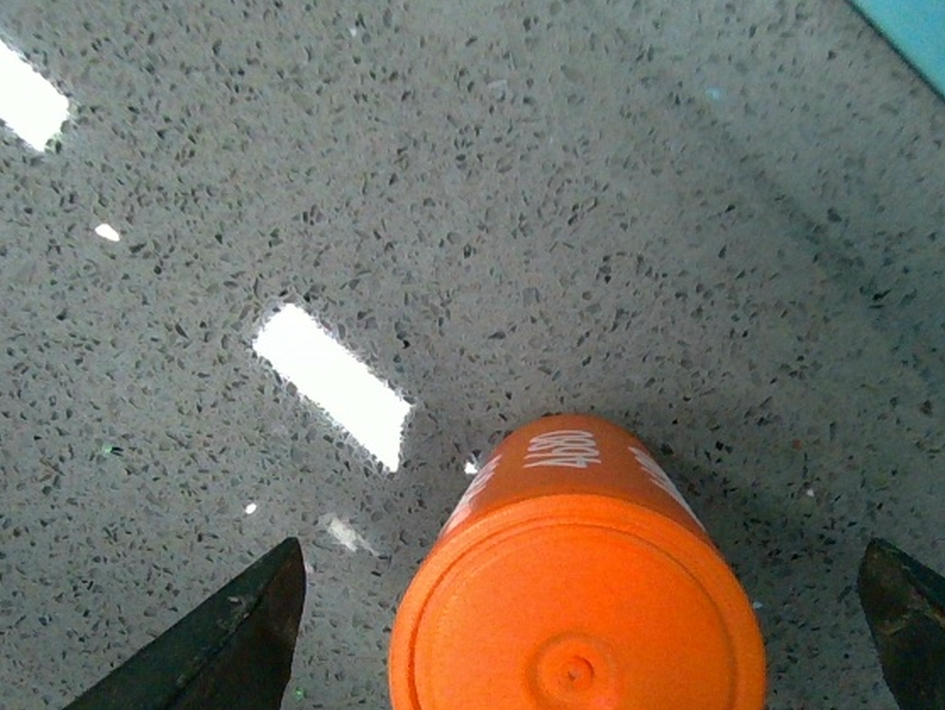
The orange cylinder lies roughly 0.9 inches from the fingertips.
